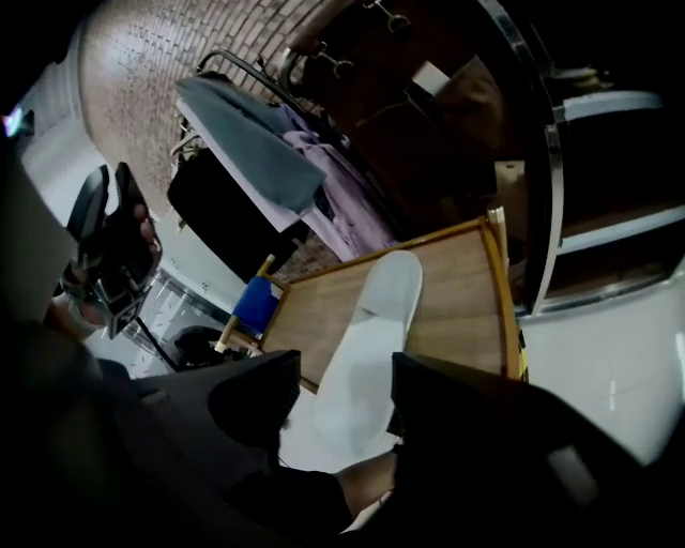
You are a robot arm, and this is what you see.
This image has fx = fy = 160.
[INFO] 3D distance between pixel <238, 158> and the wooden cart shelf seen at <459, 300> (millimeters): 468
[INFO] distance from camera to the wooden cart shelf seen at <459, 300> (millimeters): 174
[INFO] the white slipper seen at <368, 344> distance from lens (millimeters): 223
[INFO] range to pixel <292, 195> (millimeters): 307
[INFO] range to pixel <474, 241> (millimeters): 198
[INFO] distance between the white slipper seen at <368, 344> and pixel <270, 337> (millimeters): 398
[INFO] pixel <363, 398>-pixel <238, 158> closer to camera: pixel <363, 398>
